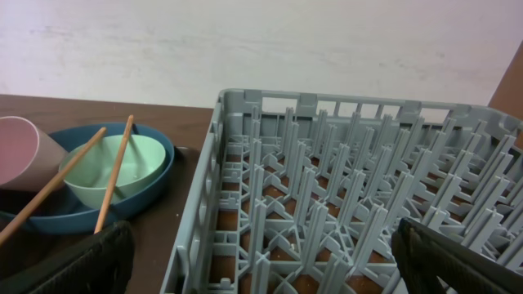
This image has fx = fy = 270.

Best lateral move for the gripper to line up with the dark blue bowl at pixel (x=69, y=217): left.
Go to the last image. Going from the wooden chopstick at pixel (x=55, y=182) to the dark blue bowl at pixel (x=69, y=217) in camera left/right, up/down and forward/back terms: 31 millimetres to the right, 30 millimetres down and 22 millimetres back.
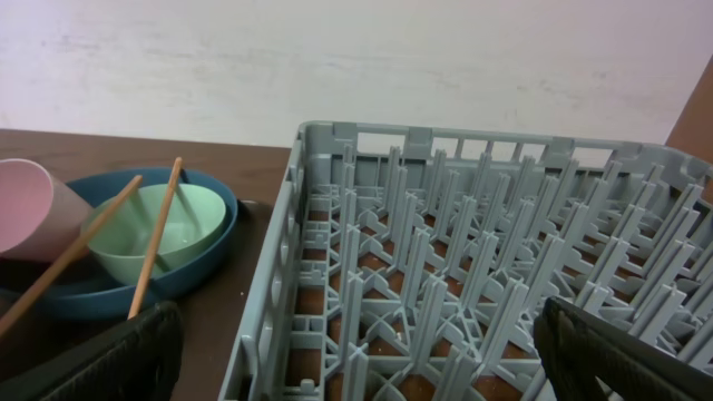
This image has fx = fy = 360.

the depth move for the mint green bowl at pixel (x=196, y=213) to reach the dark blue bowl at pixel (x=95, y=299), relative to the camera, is closer
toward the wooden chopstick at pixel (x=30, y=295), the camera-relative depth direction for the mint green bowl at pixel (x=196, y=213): closer
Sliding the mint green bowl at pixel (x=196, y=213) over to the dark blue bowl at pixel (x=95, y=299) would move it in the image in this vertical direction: down.
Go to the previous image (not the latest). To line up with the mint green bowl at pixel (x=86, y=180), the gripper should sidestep left.
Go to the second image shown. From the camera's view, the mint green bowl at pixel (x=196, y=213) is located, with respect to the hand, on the left.
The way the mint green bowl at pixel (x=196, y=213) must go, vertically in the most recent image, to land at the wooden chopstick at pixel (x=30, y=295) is down.
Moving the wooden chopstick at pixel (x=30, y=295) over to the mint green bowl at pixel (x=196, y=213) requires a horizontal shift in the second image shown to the right.
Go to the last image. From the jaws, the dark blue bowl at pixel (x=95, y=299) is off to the left as seen in the photo.
